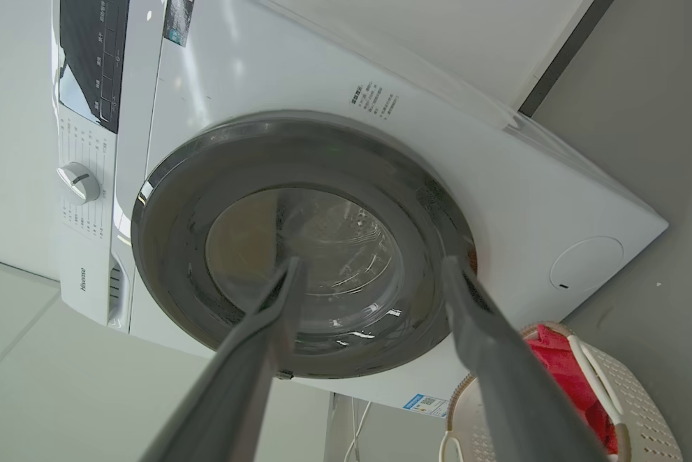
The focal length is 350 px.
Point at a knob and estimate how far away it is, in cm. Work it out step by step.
Position in the image: (80, 187)
Edge pixels: (70, 163), (86, 202)
Size in the image = sqrt((86 - 70)**2 + (202 - 163)**2) = 42 px
Real size ~ 5.3 cm
Depth = focal length * real size / size in the image = 350 * 5.3 / 42 = 44.2 cm
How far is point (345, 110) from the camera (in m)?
0.39
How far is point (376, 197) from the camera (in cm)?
42.4
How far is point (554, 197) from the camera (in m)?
0.46
